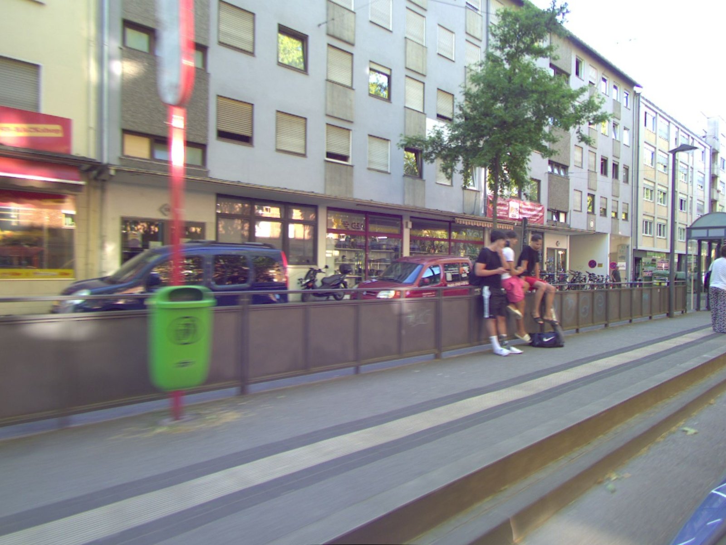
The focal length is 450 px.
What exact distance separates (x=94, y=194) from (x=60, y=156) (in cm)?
152

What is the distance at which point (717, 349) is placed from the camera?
6611 mm

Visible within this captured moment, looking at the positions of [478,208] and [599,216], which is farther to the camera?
[599,216]

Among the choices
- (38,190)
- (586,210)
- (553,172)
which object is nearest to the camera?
(38,190)

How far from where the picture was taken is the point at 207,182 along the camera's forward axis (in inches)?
476

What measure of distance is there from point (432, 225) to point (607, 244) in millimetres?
15852

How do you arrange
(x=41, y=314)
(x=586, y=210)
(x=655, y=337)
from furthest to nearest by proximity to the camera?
(x=586, y=210) > (x=655, y=337) > (x=41, y=314)

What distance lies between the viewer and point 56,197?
10.9m

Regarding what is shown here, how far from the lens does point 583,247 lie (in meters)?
33.5

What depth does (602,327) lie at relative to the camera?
939 centimetres

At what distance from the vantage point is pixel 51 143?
1019 cm

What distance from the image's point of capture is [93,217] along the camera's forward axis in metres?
11.5

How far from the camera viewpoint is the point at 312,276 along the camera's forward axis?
14890 millimetres

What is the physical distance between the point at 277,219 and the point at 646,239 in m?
33.2

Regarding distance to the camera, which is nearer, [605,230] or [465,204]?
[465,204]

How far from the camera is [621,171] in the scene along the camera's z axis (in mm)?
32928

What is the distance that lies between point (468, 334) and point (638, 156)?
35.6 m

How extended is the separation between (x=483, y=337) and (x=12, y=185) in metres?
10.9

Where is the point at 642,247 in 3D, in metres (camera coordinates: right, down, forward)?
(22.31, -1.90, 35.86)

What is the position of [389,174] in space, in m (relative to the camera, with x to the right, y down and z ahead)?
(1.07, -3.79, 18.04)

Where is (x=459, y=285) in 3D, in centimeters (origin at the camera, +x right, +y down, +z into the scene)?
(137, 18, 636)

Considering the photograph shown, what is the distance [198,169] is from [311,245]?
454 centimetres
